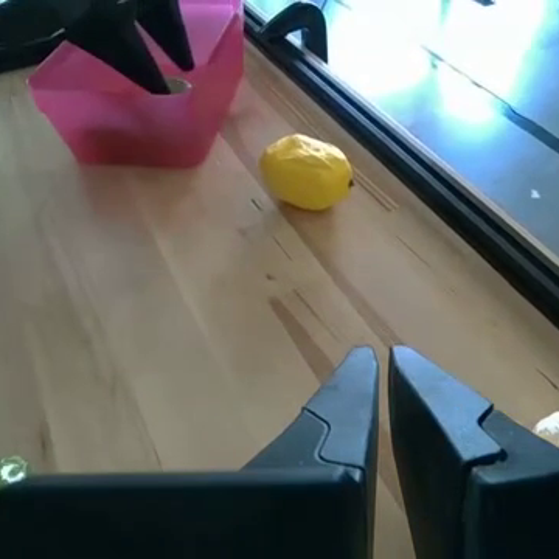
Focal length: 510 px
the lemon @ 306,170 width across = 6.5 centimetres.
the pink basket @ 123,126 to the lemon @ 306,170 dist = 14.7 centimetres.
